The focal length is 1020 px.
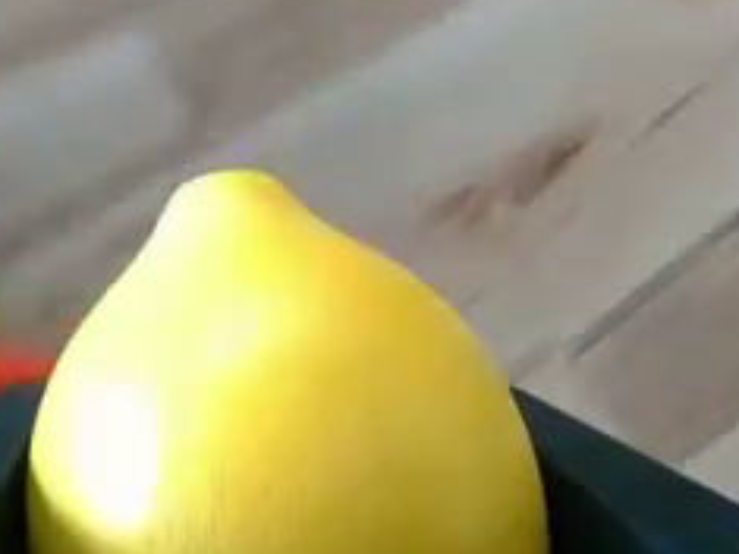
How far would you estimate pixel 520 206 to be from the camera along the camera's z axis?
29.2 centimetres

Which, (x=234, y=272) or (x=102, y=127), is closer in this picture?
(x=234, y=272)

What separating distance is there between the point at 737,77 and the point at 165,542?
0.944 ft

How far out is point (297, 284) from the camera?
8.5 cm

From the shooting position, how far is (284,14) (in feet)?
0.956

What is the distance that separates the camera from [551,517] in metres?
0.085

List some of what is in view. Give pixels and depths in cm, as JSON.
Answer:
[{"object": "lemon", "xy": [287, 489], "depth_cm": 7.6}]

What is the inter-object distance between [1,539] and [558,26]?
270 millimetres

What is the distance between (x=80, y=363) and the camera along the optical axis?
0.083m

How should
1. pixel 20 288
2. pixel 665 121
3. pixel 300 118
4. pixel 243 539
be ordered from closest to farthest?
1. pixel 243 539
2. pixel 20 288
3. pixel 300 118
4. pixel 665 121

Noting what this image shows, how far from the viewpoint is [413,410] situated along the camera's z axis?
81mm

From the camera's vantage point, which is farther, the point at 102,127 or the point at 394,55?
the point at 394,55

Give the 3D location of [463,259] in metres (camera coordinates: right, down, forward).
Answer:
(0.024, -0.005, 0.283)

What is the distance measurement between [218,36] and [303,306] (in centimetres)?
21.5

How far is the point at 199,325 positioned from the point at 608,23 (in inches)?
10.33

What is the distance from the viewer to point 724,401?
0.292 meters

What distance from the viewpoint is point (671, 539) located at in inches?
2.91

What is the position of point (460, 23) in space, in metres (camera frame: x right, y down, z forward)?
(0.025, -0.074, 0.305)
